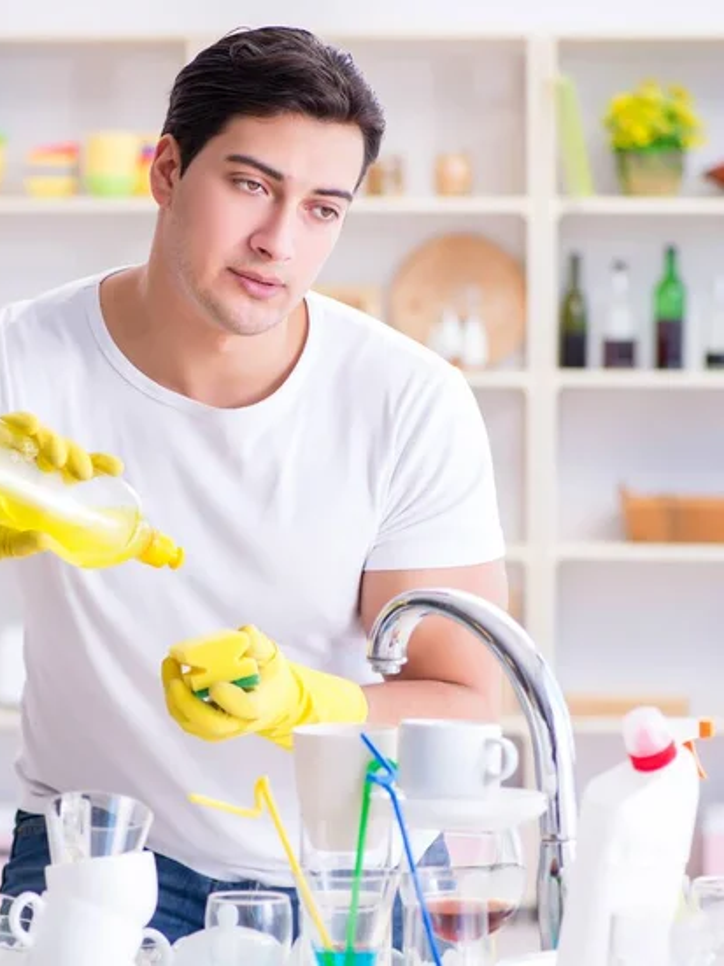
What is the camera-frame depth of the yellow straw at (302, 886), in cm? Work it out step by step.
Opposite edges: (193, 794), (334, 949)
Physical span parallel to the image plane ~ 19.7 cm
Span in the image = sqrt((334 - 193)**2 + (949 - 794)**2) = 210 px
Focal length ~ 2560 px
Depth = focal length * physical span / span in the image = 2560 * 19.7 / 210 = 240.2 cm
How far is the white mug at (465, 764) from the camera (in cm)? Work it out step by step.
Opposite edges: (397, 759), (518, 759)
Physical span parallel to the image plane ~ 10.9 cm
Span in the image = 518 - 397 = 121 px
Depth = focal length * physical span / span in the image = 2560 * 10.9 / 121 = 230.6 cm
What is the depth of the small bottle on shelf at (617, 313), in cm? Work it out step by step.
Opposite edges: (619, 259), (619, 367)
Physical span parallel to the image plane ~ 27.1 cm
Span in the image = 367 - 259 = 108 px
Depth = focal length * physical span / span in the image = 2560 * 27.1 / 108 = 642.4 cm
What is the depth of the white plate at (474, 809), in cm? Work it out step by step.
Opposite edges: (404, 818), (546, 802)
Physical span parallel to the image plane ~ 12.8 cm
Span in the image = sqrt((546 - 404)**2 + (818 - 802)**2) = 143 px
Depth = focal length * physical span / span in the image = 2560 * 12.8 / 143 = 229.1 cm
